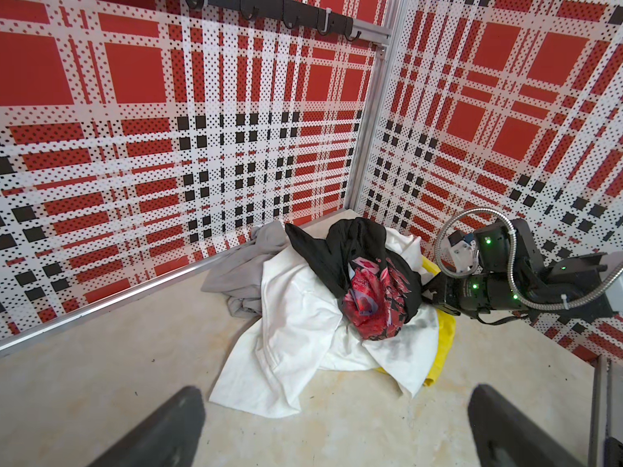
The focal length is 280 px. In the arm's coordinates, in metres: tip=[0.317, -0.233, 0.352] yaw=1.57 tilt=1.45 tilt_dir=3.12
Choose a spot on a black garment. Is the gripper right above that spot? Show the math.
Black garment: pixel (380, 295)
Where the gripper would land: below the image
Gap right in the image: about 0.114 m
Gap up in the image: about 0.287 m
Image right, in the arm's axes = (cos(yaw), sin(yaw)) = (cos(1.57), sin(1.57)) = (0.001, 1.000)
Image up, in the arm's axes = (-sin(yaw), cos(yaw)) = (-1.000, 0.001)
Move = gap right * image right + gap up * image up = 0.114 * (0.001, 1.000) + 0.287 * (-1.000, 0.001) = (-0.287, 0.114) m
New position = tip + move = (0.317, -0.233) + (-0.287, 0.114) = (0.030, -0.119) m
Distance to move = sqrt((-0.287)^2 + 0.114^2) = 0.309 m
Lined up (within 0.02 m)? 0.309 >= 0.02, so no
